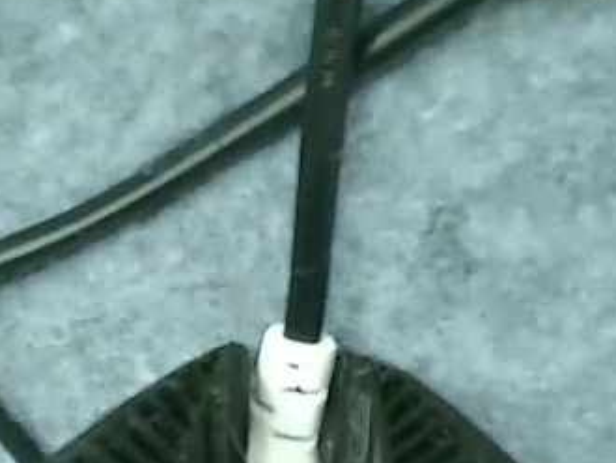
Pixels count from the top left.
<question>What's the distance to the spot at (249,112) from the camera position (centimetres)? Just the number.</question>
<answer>10.7</answer>
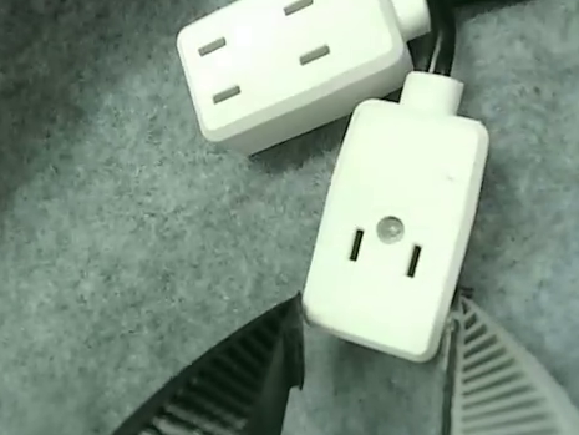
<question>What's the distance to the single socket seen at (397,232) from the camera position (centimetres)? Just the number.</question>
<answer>11.0</answer>
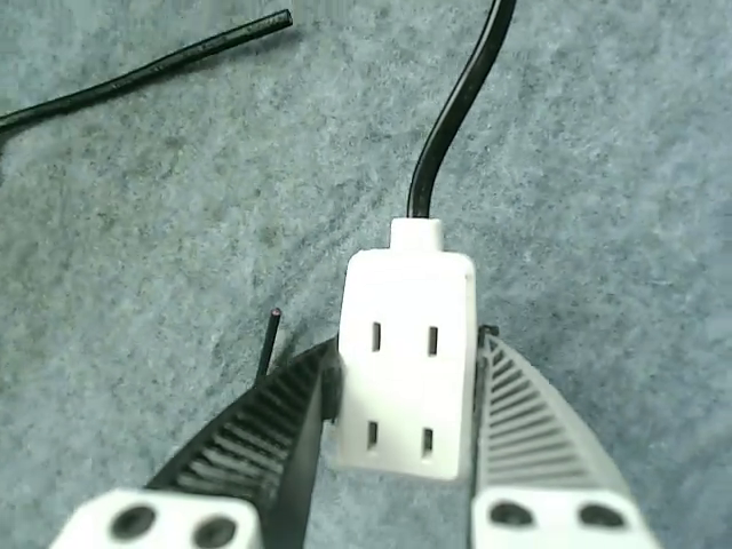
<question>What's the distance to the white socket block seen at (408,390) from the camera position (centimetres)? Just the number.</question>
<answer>11.4</answer>
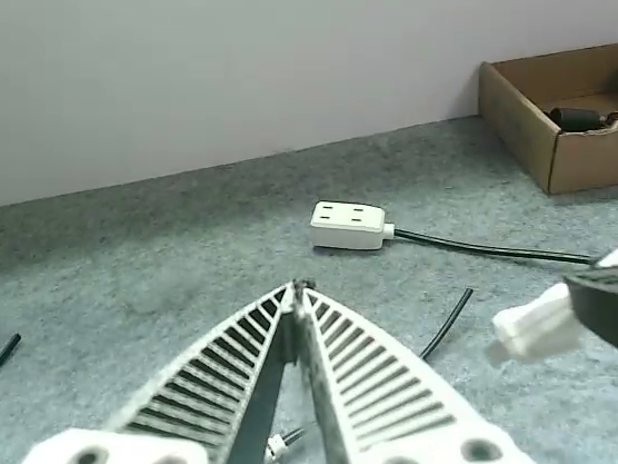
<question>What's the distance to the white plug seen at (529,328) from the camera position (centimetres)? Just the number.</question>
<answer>13.5</answer>
